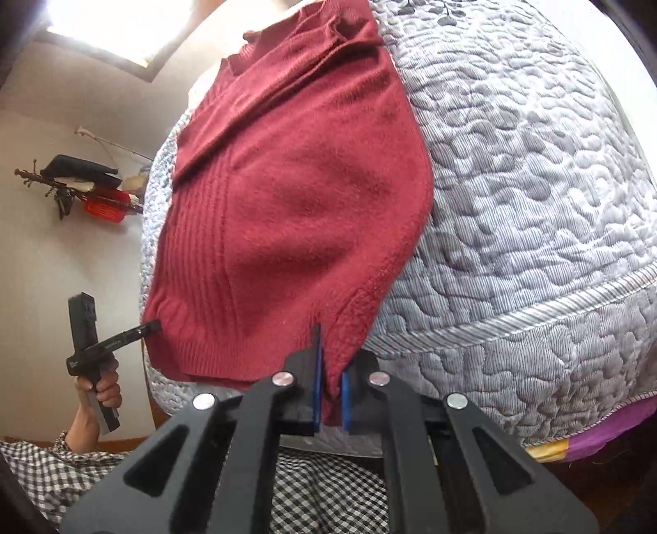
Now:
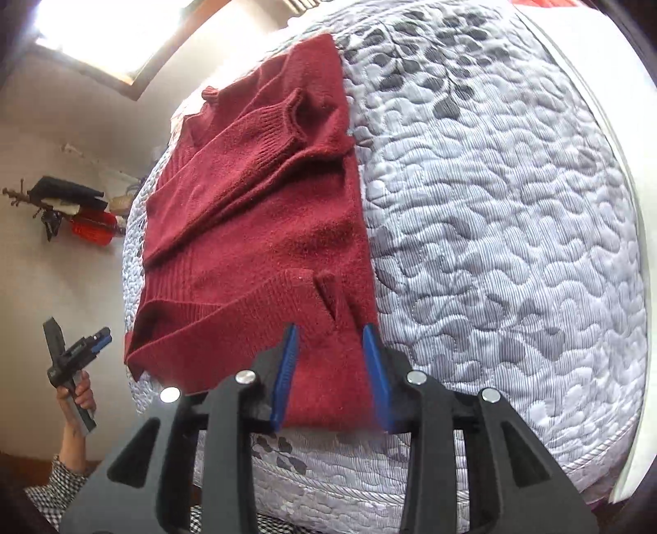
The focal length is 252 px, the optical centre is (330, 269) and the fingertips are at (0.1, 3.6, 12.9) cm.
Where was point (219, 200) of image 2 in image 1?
[268, 92]
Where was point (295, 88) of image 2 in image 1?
[334, 15]
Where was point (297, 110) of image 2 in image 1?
[337, 26]
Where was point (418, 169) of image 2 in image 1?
[431, 48]
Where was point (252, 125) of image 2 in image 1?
[296, 43]
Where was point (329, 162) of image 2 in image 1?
[366, 50]
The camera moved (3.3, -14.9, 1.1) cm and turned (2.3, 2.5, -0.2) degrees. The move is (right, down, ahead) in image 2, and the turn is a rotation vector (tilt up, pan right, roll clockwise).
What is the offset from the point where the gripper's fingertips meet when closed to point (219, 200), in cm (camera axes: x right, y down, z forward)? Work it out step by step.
In image 1: (268, 92)
Lens distortion: too large to triangulate
Estimated depth ≈ 26.9 cm
Right of the camera ≈ -13.0 cm
Down from the camera ≈ -8.2 cm
Offset = (right, down, depth) − fingertips = (-13.0, -8.2, 26.9) − (0.1, 3.6, 12.9) = (-13.1, -11.8, 14.0) cm
Between the fingers? no
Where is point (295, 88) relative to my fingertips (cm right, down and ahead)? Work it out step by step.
In image 1: (334, 15)
Lens distortion: too large to triangulate
Estimated depth ≈ 21.7 cm
Right of the camera ≈ -3.7 cm
Down from the camera ≈ -19.4 cm
Offset = (right, down, depth) − fingertips = (-3.7, -19.4, 21.7) − (0.1, 3.6, 12.9) = (-3.8, -23.0, 8.8) cm
Between the fingers? no
